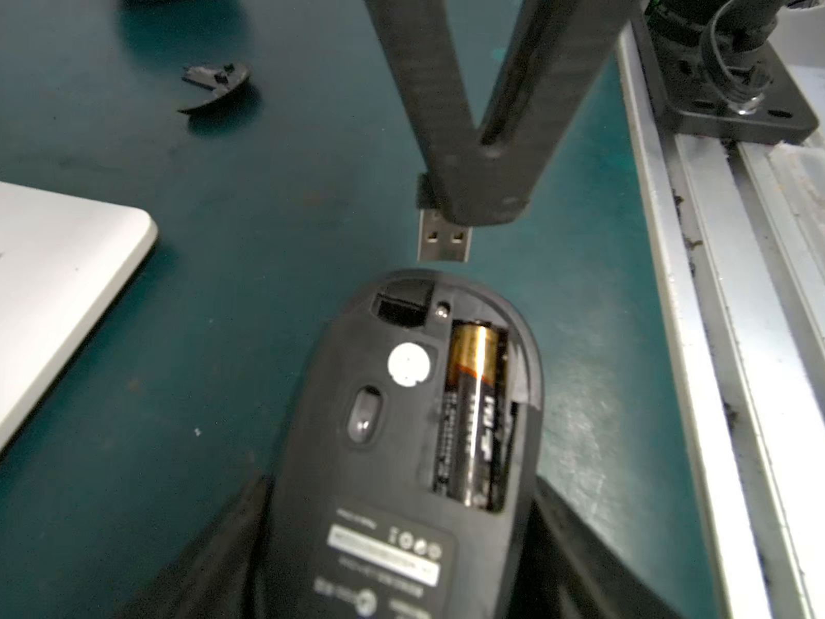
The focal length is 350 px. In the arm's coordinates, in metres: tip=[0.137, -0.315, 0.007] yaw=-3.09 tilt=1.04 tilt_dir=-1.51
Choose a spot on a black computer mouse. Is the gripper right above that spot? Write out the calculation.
Black computer mouse: pixel (406, 429)
Where the gripper would land: (397, 496)
Offset right in the image ≈ 0.002 m
Offset up in the image ≈ 0.009 m
Image right, in the arm's axes = (cos(yaw), sin(yaw)) = (cos(-3.09), sin(-3.09)) = (-0.999, -0.052)
Image up, in the arm's axes = (-sin(yaw), cos(yaw)) = (0.052, -0.999)
Move = offset right * image right + offset up * image up = 0.002 * (-0.999, -0.052) + 0.009 * (0.052, -0.999) = (-0.002, -0.009) m
New position = tip + move = (0.137, -0.315) + (-0.002, -0.009) = (0.135, -0.324) m
Distance to move = sqrt((-0.002)^2 + (-0.009)^2) = 0.009 m
Lined up (within 0.02 m)? 0.009 < 0.02, so yes
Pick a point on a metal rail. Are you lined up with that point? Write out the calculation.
Metal rail: pixel (710, 320)
Where the gripper would land: (397, 496)
Offset right in the image ≈ 0.117 m
Offset up in the image ≈ 0.054 m
Image right, in the arm's axes = (cos(yaw), sin(yaw)) = (cos(-3.09), sin(-3.09)) = (-0.999, -0.052)
Image up, in the arm's axes = (-sin(yaw), cos(yaw)) = (0.052, -0.999)
Move = offset right * image right + offset up * image up = 0.117 * (-0.999, -0.052) + 0.054 * (0.052, -0.999) = (-0.114, -0.060) m
New position = tip + move = (0.137, -0.315) + (-0.114, -0.060) = (0.023, -0.375) m
Distance to move = sqrt((-0.114)^2 + (-0.060)^2) = 0.129 m
Lined up (within 0.02 m)? 0.129 >= 0.02, so no
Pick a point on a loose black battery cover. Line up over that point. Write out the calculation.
Loose black battery cover: pixel (217, 85)
Where the gripper would land: (397, 496)
Offset right in the image ≈ -0.106 m
Offset up in the image ≈ 0.204 m
Image right, in the arm's axes = (cos(yaw), sin(yaw)) = (cos(-3.09), sin(-3.09)) = (-0.999, -0.052)
Image up, in the arm's axes = (-sin(yaw), cos(yaw)) = (0.052, -0.999)
Move = offset right * image right + offset up * image up = -0.106 * (-0.999, -0.052) + 0.204 * (0.052, -0.999) = (0.117, -0.198) m
New position = tip + move = (0.137, -0.315) + (0.117, -0.198) = (0.254, -0.513) m
Distance to move = sqrt(0.117^2 + (-0.198)^2) = 0.230 m
Lined up already (within 0.02 m)? 0.230 >= 0.02, so no
